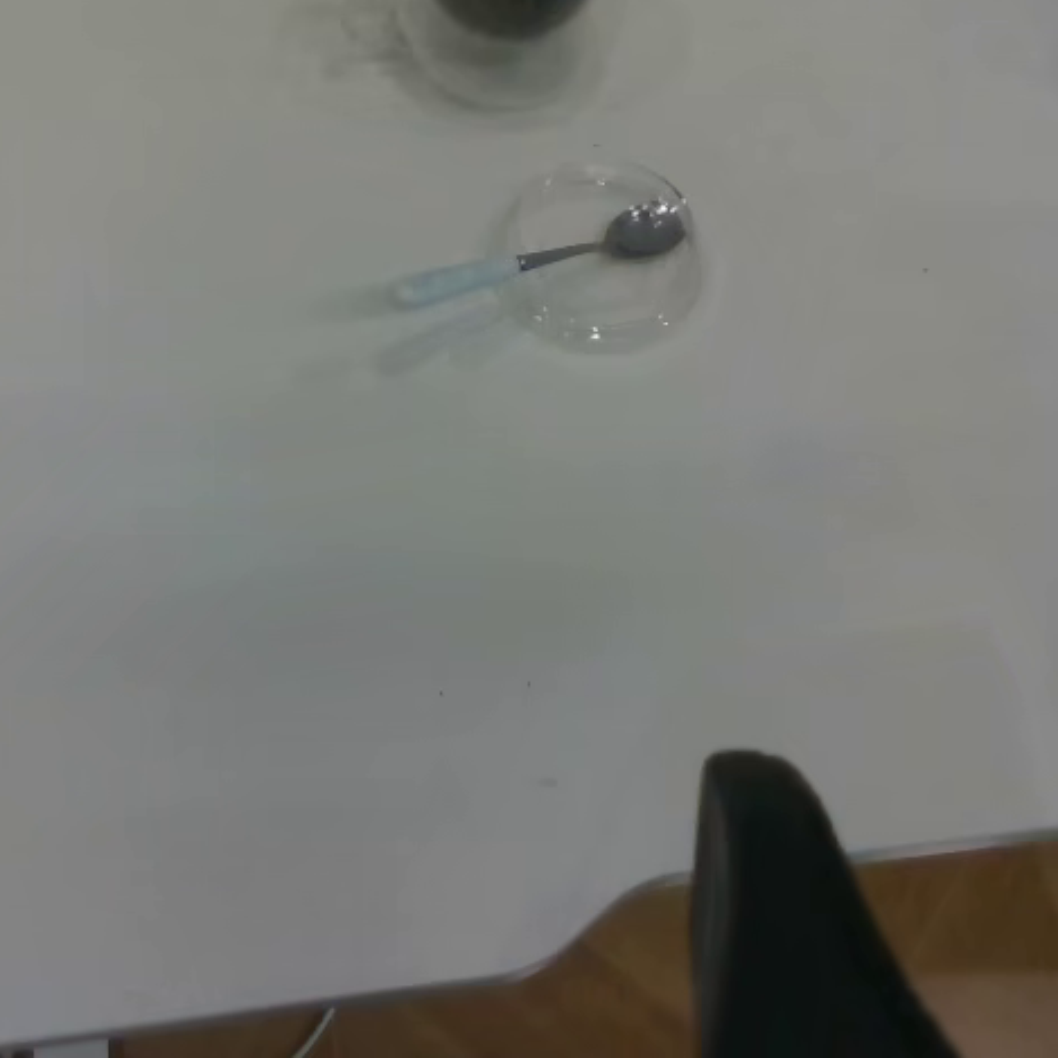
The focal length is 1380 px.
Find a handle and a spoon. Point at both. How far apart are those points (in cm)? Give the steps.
Handle: pixel (425, 289), depth ~ 55.9 cm
Spoon: pixel (646, 233), depth ~ 57.3 cm
Offset in the image plane ~ 9.5 cm
Depth offset = 57.3 - 55.9 = 1.4 cm
Distance = sqrt(offset in the image plane**2 + depth offset**2) = sqrt(9.5**2 + 1.4**2) = 9.6 cm
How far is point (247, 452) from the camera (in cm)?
52.2
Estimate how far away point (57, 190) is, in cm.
57.0
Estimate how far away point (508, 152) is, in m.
0.593
